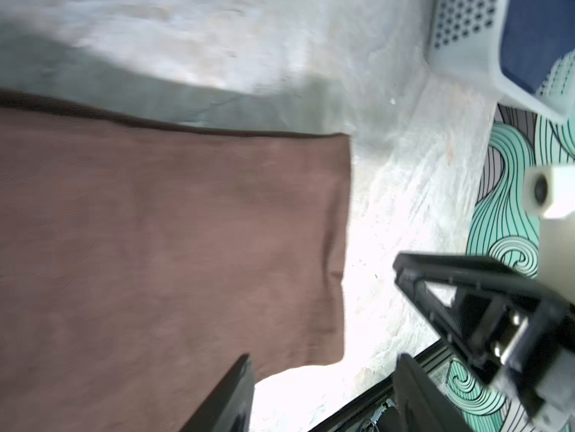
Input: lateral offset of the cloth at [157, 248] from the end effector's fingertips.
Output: Left: 11.0 cm
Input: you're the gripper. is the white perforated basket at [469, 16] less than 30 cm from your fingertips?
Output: No
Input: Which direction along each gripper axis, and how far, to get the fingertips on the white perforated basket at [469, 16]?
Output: Right: 16.4 cm, up: 14.8 cm and forward: 27.9 cm
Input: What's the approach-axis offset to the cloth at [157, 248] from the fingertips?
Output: Approximately 8.4 cm
